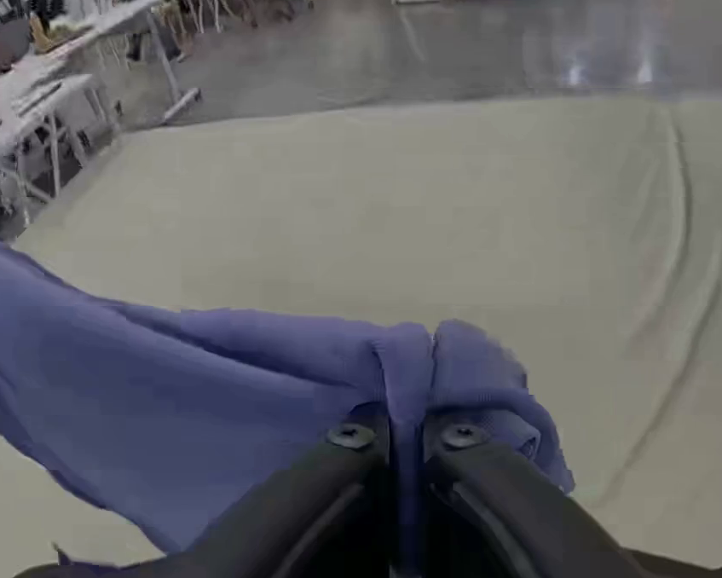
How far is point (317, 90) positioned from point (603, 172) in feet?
7.392

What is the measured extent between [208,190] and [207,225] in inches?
5.81

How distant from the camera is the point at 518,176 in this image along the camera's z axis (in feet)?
3.006

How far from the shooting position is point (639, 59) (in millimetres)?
2351

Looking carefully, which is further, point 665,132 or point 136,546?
point 665,132

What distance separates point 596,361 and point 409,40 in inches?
123.10

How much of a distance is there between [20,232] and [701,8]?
515.8 cm

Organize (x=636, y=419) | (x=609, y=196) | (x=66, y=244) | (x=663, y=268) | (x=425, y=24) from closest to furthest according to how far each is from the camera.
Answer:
(x=636, y=419) < (x=663, y=268) < (x=609, y=196) < (x=66, y=244) < (x=425, y=24)

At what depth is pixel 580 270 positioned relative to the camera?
28.23 inches

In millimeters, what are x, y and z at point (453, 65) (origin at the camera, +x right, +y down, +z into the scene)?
(556, -1352, 2690)

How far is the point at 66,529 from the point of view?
580 mm

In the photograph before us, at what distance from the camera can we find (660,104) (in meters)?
1.001

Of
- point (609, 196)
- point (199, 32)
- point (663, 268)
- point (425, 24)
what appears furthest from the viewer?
point (199, 32)

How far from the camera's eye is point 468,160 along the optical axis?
39.11 inches

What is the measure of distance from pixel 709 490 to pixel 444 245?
0.562m

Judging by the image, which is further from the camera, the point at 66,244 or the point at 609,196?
the point at 66,244

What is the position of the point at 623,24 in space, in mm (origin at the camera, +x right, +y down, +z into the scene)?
(1916, -1865, 2799)

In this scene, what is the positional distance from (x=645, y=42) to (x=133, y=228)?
3.184m

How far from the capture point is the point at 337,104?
8.390 feet

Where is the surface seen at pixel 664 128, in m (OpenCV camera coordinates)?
(0.702, -0.348, 0.928)

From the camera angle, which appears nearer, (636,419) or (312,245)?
(636,419)

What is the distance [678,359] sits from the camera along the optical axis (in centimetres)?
57.0

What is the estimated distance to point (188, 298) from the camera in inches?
34.06
